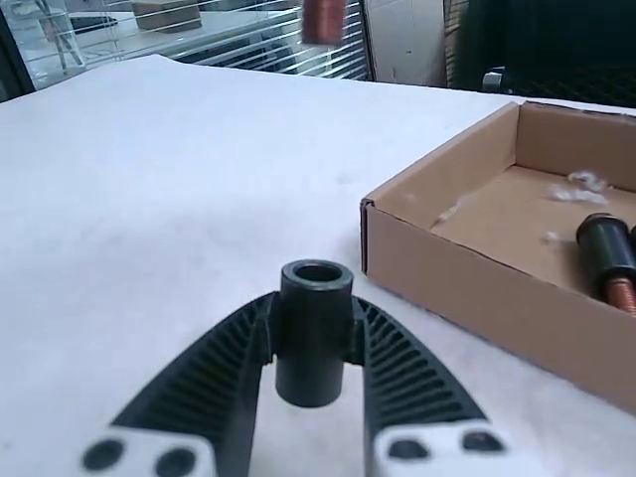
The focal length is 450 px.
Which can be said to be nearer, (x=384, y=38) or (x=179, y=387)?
(x=179, y=387)

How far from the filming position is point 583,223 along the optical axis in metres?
0.21

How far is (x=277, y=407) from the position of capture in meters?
0.16

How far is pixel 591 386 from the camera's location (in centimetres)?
15.1

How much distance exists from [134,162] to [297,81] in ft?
0.77

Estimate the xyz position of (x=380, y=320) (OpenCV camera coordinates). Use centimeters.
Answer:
(1.4, 2.2, 12.0)

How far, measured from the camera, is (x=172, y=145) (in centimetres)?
39.2

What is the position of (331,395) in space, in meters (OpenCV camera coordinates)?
(0.001, 0.044, 0.127)

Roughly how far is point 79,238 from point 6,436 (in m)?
0.14

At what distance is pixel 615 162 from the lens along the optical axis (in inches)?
9.82

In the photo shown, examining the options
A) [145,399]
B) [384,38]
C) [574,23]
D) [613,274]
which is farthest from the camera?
[384,38]

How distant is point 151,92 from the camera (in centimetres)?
55.0

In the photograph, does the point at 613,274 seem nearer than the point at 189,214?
Yes

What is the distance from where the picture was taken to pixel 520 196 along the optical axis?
25.9cm

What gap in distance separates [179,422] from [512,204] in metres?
0.22

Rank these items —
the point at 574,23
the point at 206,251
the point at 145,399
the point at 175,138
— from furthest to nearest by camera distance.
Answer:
the point at 574,23 → the point at 175,138 → the point at 206,251 → the point at 145,399

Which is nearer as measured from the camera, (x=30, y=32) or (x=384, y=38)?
(x=30, y=32)

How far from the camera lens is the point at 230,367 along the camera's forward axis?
0.10 meters

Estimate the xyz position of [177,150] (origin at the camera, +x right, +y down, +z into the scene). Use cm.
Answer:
(-12.7, -7.5, 38.2)

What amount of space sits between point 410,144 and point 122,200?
0.702 feet

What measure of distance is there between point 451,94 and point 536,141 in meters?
0.18

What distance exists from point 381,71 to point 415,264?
997 millimetres

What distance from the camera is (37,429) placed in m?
0.16
